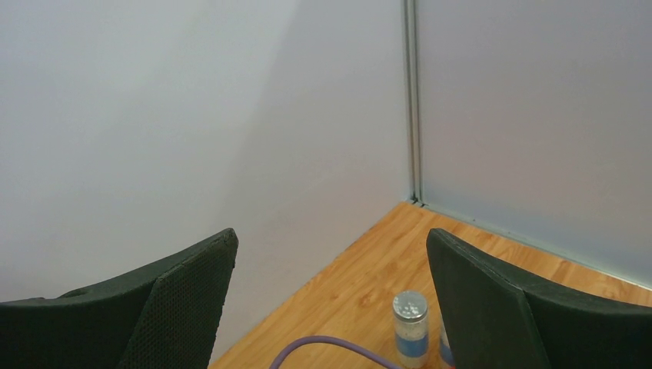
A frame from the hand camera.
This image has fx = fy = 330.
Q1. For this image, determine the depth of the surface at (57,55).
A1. 39.3 cm

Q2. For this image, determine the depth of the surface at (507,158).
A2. 81.8 cm

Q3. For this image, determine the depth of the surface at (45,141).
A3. 40.7 cm

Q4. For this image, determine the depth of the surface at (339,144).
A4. 78.0 cm

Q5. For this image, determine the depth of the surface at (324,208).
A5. 80.5 cm

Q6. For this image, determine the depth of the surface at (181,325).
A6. 9.6 cm

